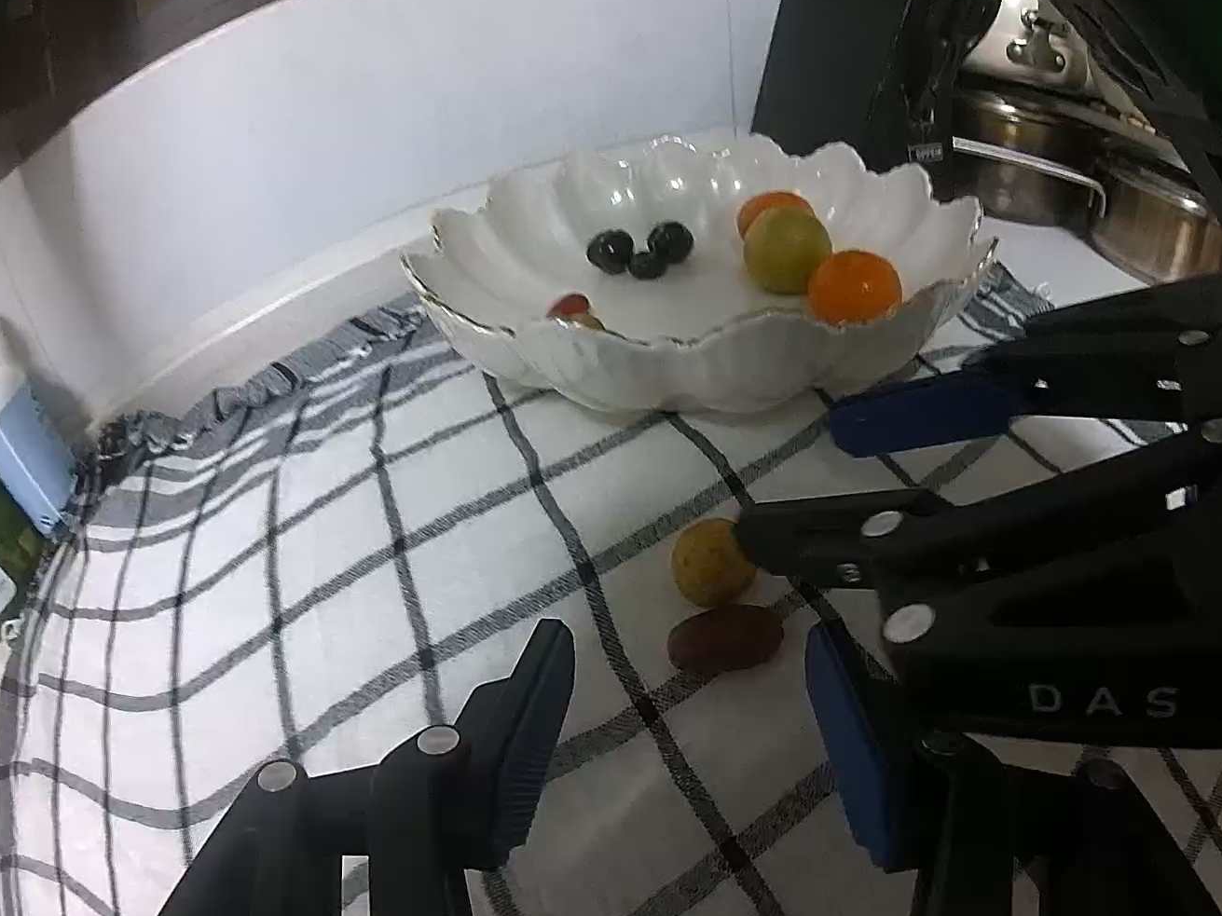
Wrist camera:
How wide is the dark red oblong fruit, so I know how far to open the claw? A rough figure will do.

18 mm

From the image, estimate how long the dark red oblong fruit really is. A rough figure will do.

32 mm

